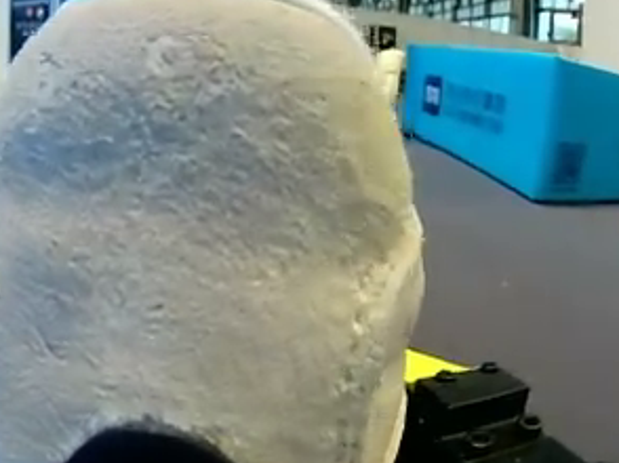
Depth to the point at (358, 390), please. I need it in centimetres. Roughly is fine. About 5 centimetres
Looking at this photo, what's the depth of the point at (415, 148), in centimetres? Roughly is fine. About 59 centimetres
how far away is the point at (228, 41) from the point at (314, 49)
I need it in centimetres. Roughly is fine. About 1 centimetre
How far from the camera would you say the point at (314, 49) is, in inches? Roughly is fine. About 2 inches
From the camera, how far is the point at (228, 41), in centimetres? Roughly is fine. About 4 centimetres
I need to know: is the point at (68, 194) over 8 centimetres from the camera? No
